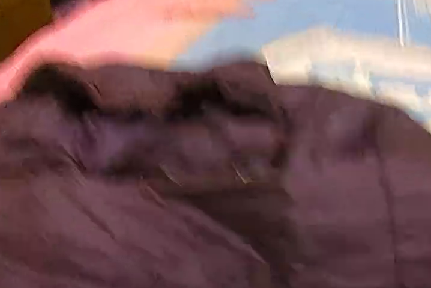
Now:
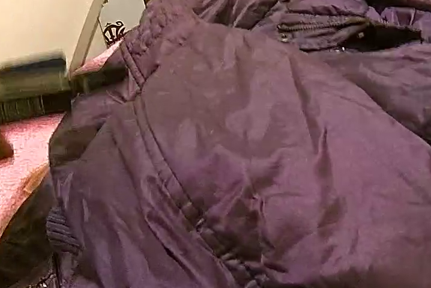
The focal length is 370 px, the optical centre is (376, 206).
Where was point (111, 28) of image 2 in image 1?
out of view
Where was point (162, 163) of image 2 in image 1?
out of view
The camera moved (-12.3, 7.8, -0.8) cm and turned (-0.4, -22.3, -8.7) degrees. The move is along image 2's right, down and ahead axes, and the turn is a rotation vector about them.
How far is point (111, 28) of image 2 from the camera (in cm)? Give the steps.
In image 1: out of view, so can't triangulate
Depth: about 123.7 cm
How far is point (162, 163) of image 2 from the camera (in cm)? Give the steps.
In image 1: out of view, so can't triangulate
Depth: about 12.3 cm
